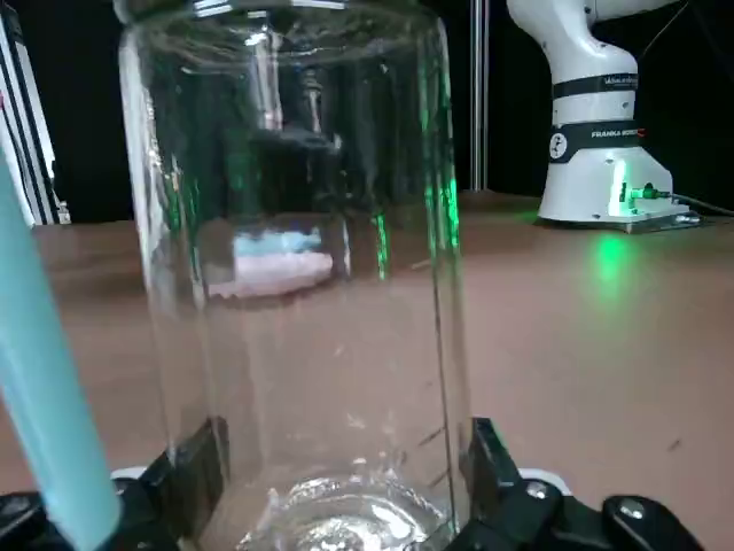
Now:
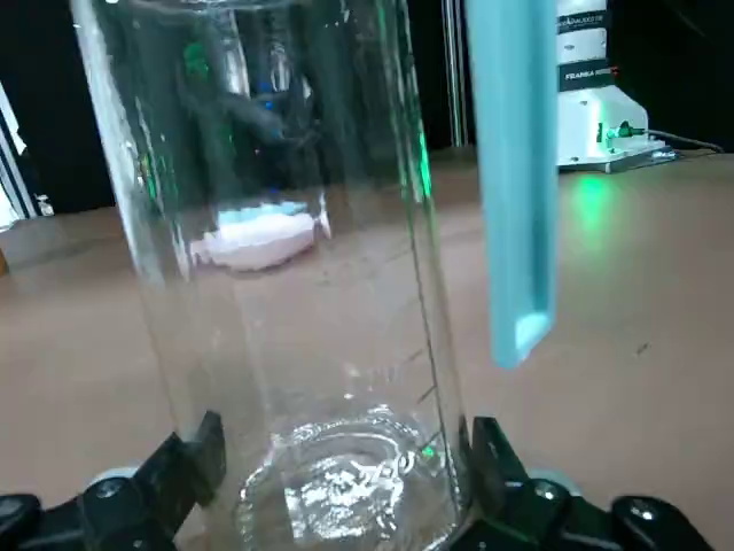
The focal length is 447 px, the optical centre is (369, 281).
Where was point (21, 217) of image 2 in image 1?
[37, 222]
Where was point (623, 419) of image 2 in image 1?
hidden
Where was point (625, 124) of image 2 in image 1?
[649, 186]
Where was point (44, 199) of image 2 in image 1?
[63, 205]
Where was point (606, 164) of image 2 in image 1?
[627, 224]
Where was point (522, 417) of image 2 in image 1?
hidden
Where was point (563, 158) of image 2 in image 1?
[585, 215]
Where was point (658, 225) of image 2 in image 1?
[684, 297]
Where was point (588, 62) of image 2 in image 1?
[616, 122]
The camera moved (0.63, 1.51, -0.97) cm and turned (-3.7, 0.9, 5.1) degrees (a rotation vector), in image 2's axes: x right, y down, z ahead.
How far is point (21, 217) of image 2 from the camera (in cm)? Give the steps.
In image 1: (37, 222)
Lens distortion: small
Corrected for the turn = (37, 222) rotated by (3.7, -0.9, -5.1) degrees = (18, 222)
Shift in y = 222 − 217 = 5 px, too small to triangulate
Depth by eye ≈ 105.5 cm
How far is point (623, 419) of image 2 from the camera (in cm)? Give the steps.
In image 1: hidden, so can't triangulate
Depth by eye ≈ 16.4 cm
